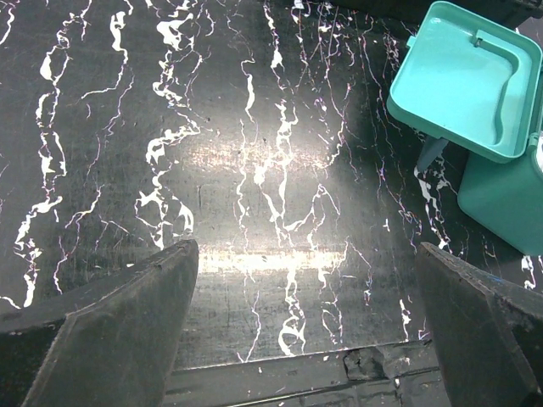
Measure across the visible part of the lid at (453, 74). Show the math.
Physical span ≈ 16.1 cm
Endpoints: (406, 55), (533, 107)
Span in pixels = √((533 - 406)² + (107 - 55)²) = 137 px
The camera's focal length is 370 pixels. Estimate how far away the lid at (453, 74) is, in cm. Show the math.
Distance = focal length × physical span / span in pixels = 370 × 16.1 / 137 = 43.5 cm
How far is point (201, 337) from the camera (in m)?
0.32
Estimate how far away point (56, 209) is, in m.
0.31
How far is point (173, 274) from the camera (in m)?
0.12
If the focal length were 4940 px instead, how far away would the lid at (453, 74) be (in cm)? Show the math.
Distance = focal length × physical span / span in pixels = 4940 × 16.1 / 137 = 580.5 cm
